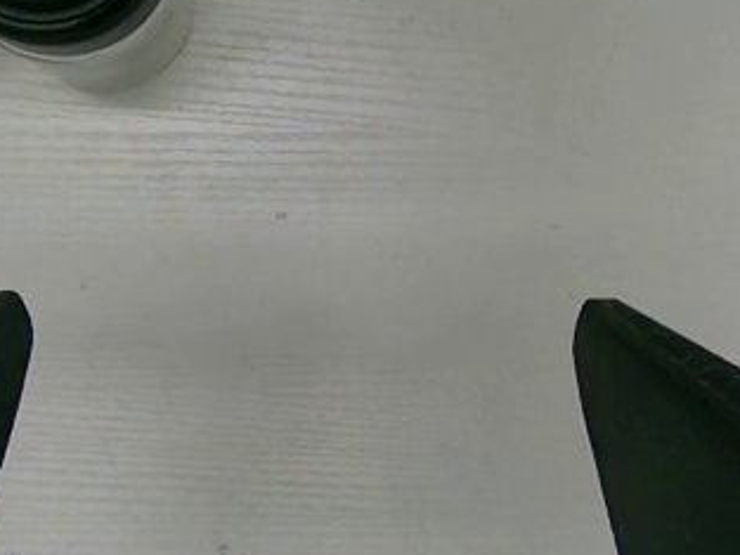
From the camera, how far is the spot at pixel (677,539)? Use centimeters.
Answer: Approximately 11.0 centimeters.
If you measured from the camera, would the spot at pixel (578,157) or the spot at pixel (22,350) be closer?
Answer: That's the spot at pixel (22,350).
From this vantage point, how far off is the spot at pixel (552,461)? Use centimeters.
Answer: Looks like 35.6 centimeters.
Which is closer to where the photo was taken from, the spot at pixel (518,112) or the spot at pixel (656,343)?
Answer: Closer: the spot at pixel (656,343)
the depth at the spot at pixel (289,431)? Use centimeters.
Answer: Estimated at 34.2 centimeters.
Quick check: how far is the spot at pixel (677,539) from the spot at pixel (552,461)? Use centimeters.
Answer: I get 25.1 centimeters.
